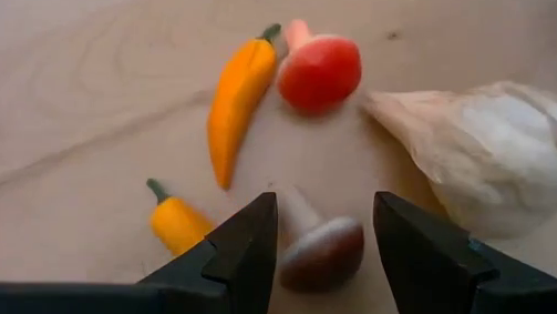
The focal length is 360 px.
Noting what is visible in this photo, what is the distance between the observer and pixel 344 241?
10.7cm

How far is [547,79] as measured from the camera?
0.454 ft

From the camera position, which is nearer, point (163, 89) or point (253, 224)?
point (253, 224)

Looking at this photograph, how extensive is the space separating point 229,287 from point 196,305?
14mm

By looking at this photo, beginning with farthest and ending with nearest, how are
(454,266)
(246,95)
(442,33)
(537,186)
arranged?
(442,33) → (246,95) → (537,186) → (454,266)

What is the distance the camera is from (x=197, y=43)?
0.14 meters

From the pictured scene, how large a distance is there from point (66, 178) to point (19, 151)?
19 millimetres

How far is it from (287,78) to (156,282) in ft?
0.25

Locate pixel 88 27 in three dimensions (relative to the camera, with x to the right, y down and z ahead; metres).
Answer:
(-0.072, -0.049, 0.137)

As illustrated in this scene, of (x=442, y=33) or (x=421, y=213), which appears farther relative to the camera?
(x=442, y=33)

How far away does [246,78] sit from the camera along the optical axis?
121 millimetres

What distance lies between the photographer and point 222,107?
4.70 inches

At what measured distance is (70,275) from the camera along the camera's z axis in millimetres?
115

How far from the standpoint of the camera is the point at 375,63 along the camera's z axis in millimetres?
137

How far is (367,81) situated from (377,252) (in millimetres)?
62

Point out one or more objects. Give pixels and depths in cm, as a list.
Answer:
- red-capped mushroom (317, 70): 11.2 cm
- shorter orange pepper (176, 221): 11.0 cm
- long orange pepper (237, 102): 11.9 cm
- brown-capped mushroom (317, 250): 10.6 cm
- bench (70, 80): 13.1 cm
- garlic bulb (495, 157): 8.6 cm

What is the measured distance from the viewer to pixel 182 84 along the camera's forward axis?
132 millimetres

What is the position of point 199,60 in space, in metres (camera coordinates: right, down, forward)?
(-0.029, -0.036, 0.135)
